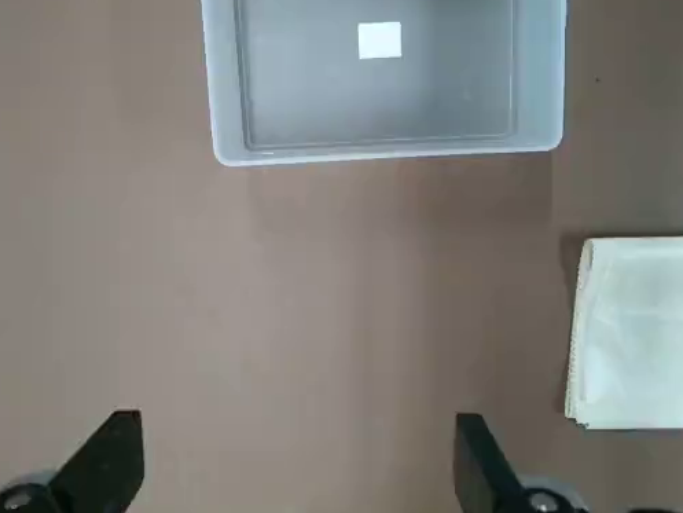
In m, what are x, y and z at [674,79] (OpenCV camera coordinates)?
(0.358, -0.191, 0.574)

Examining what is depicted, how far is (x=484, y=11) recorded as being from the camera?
0.562 metres

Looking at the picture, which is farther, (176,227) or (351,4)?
(176,227)

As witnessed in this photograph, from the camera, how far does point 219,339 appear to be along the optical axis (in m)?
0.626

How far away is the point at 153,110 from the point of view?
1.894 ft

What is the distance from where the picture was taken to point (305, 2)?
55.8 cm

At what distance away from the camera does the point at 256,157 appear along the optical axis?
535 mm

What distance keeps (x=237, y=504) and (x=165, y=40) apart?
555 millimetres

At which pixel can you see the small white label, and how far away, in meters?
(378,41), 0.567 meters

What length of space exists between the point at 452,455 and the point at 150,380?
37.6 centimetres

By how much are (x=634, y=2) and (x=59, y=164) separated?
647 mm

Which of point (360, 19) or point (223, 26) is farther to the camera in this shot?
point (360, 19)

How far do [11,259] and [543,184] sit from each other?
614 millimetres

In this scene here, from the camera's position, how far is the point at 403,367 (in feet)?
2.077

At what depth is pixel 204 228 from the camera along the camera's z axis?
60.2 cm

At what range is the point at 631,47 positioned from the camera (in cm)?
56.8

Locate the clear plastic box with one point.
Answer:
[210, 77]

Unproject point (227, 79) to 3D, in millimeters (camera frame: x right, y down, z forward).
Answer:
(-113, -175, 521)

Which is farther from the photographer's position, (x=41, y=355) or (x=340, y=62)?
(x=41, y=355)
